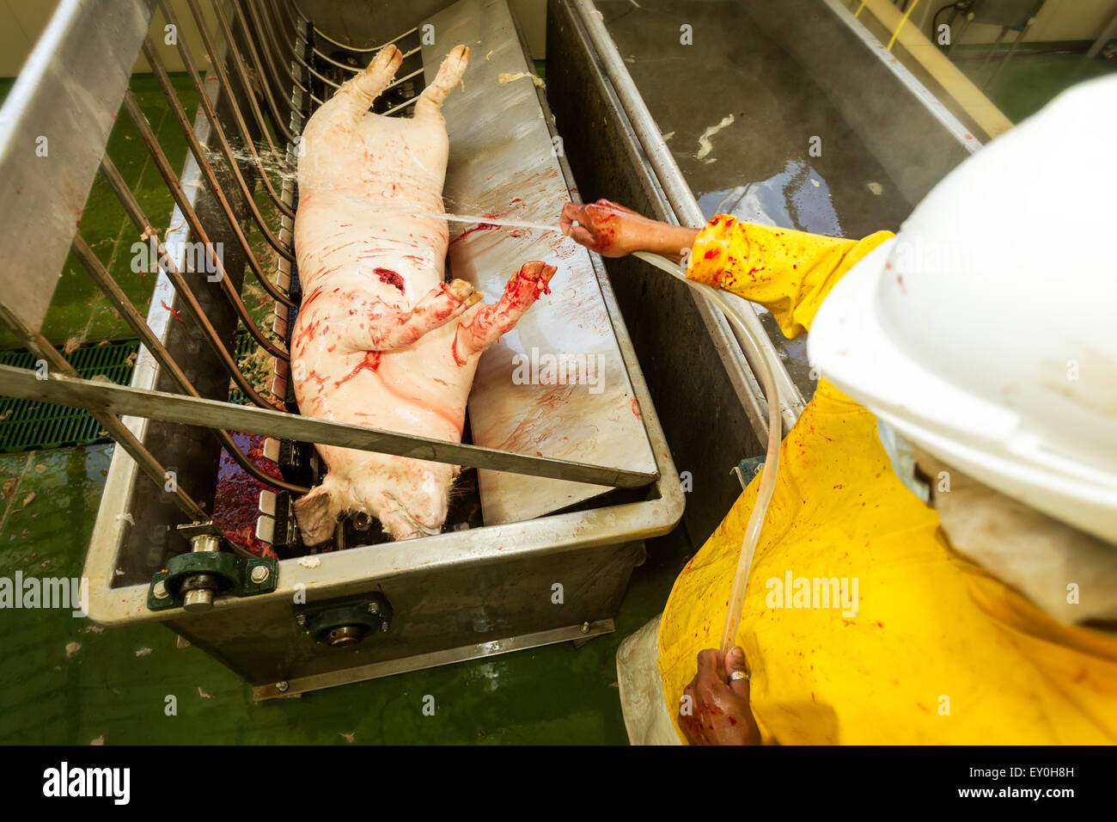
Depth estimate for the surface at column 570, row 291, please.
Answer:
Its depth is about 6.2 feet.
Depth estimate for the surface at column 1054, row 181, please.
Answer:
Its depth is about 2.5 feet.
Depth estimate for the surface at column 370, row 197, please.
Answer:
Its depth is about 7.0 feet.
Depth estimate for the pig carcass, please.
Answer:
Its depth is about 6.0 feet.
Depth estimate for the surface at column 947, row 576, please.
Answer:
Its depth is about 3.2 feet.
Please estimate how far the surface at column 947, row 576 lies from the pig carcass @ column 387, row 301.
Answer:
Looks like 4.6 feet.
